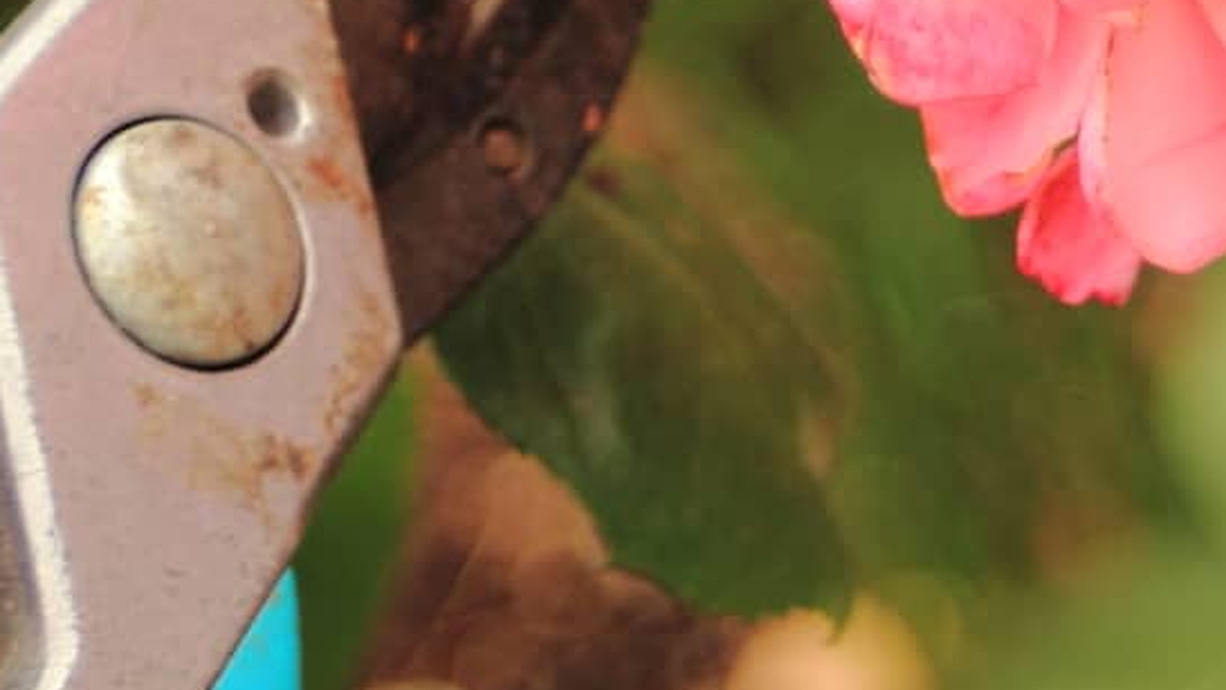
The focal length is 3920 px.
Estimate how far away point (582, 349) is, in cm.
30.7
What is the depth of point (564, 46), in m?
0.302
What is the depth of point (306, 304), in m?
0.288
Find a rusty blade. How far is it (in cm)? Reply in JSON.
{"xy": [544, 5], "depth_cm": 30.3}
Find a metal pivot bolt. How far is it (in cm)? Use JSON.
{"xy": [189, 243], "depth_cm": 28.4}
